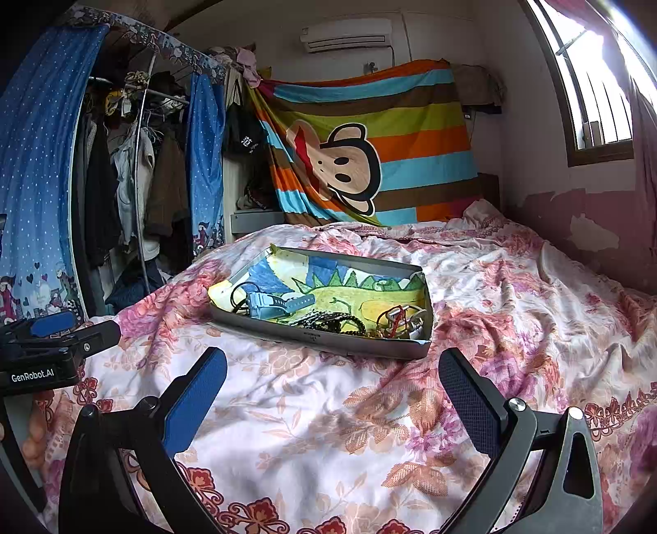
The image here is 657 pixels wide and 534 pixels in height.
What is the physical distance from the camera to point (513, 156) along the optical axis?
4.363 ft

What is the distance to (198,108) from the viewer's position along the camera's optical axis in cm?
99.7

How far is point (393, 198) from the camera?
164.3 centimetres

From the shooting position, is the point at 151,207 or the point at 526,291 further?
the point at 151,207

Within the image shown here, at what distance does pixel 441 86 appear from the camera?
1.379 metres

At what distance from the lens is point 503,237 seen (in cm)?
113.8

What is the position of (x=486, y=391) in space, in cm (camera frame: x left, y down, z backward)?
(-5.2, 3.8, -6.6)

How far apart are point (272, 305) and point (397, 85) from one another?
1.893 m

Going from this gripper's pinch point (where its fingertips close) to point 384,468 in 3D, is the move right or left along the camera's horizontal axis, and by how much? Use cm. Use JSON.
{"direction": "right", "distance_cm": 4.2}

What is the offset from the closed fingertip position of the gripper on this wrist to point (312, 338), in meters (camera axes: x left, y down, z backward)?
(0.025, 0.049, -0.215)

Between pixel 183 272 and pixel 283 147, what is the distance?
1.184 meters

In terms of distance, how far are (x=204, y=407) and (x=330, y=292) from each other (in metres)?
0.402

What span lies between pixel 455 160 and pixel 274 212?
130.1 centimetres

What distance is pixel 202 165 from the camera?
42.78 inches

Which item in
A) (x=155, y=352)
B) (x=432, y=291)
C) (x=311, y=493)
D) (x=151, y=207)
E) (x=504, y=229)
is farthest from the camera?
(x=504, y=229)

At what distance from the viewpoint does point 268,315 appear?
385mm

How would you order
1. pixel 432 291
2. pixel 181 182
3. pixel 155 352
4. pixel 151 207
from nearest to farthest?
pixel 155 352
pixel 432 291
pixel 151 207
pixel 181 182

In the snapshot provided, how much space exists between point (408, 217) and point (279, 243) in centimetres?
121.2

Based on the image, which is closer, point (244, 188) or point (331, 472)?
point (331, 472)

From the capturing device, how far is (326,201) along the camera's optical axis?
1.569 meters

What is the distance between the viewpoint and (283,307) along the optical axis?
0.391 meters

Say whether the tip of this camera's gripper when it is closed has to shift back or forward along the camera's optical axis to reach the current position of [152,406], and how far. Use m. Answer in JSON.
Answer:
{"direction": "back", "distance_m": 0.072}

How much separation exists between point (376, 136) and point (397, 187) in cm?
38.6

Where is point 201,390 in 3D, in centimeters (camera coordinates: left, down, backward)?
(4.7, 4.1, -7.6)

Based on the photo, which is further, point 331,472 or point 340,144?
point 340,144

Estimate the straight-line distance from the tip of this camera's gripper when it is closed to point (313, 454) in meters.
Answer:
0.108

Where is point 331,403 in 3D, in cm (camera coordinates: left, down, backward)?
(-0.2, 14.5, -26.4)
